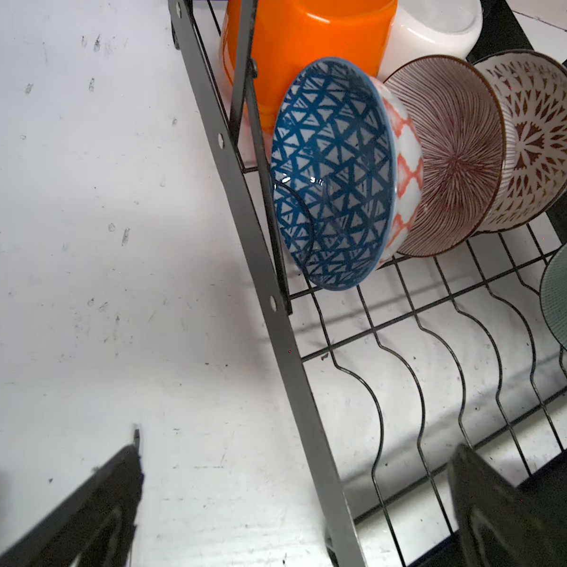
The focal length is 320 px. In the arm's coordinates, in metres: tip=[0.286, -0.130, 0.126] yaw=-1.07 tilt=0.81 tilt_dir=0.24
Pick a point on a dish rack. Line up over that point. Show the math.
Dish rack: at (273, 304)
Where the gripper would land: (242, 421)
Offset right in the picture ≈ 0.007 m
Offset up in the picture ≈ 0.058 m
Picture right, in the arm's axes = (cos(yaw), sin(yaw)) = (cos(-1.07), sin(-1.07)) = (0.480, -0.877)
Picture up, in the arm's axes = (-sin(yaw), cos(yaw)) = (0.877, 0.480)
Move = offset right * picture right + offset up * picture up = 0.007 * (0.480, -0.877) + 0.058 * (0.877, 0.480) = (0.054, 0.022) m
Goal = tip + move = (0.286, -0.130) + (0.054, 0.022) = (0.340, -0.108) m
Distance to move = sqrt(0.054^2 + 0.022^2) = 0.058 m
Already lined up (within 0.02 m)? 0.058 >= 0.02, so no
